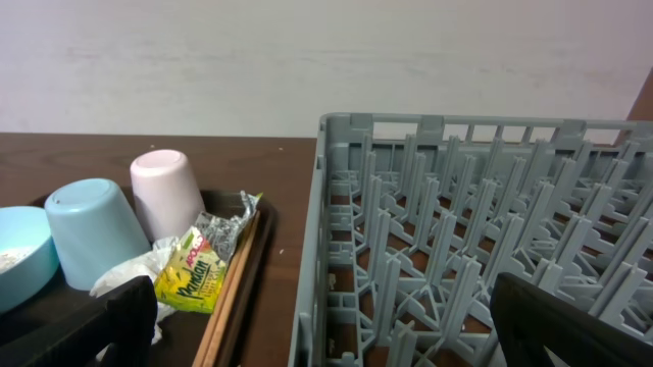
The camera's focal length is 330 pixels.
(1) Relative to the gripper, is the light-blue cup located at x=98, y=236 on the left? Answer yes or no.
Solution: Yes
(2) Is the white cup located at x=168, y=203 on the left or right of the gripper as seen in the photo?
Solution: Left
(3) how far is the small light-blue bowl located at x=23, y=219 away from the gripper tips
No need to be exact.
Solution: 0.38m
